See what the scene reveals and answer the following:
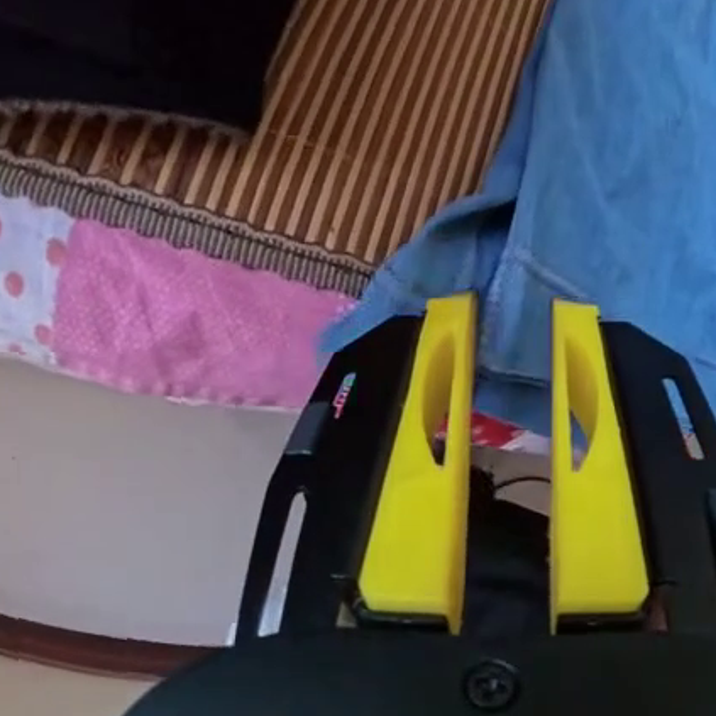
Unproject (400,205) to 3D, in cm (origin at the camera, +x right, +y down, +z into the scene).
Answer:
(1.8, -7.1, 21.9)

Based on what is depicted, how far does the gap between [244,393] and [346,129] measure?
131 millimetres

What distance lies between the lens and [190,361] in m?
0.21

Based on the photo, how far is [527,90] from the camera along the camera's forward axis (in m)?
0.22

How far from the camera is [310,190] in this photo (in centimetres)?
20.6

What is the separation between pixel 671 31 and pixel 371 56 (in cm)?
22.5

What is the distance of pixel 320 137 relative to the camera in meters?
0.20

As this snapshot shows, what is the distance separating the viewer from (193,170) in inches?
7.58

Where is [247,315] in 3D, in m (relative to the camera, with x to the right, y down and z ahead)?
(-0.047, -0.017, 0.207)

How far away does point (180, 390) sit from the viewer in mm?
227

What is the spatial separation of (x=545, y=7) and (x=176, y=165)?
0.22 metres

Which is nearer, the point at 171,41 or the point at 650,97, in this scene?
the point at 171,41

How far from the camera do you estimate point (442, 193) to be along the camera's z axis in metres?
0.22

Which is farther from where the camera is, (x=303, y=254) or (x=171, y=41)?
(x=303, y=254)

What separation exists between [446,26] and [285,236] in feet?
0.45

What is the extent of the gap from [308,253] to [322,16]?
0.11m

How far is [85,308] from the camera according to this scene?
0.19 m

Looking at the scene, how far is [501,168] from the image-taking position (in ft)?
0.72

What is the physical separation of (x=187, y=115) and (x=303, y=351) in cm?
10.9

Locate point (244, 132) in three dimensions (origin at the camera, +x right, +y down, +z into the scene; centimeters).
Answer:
(-4.8, -8.4, 17.5)
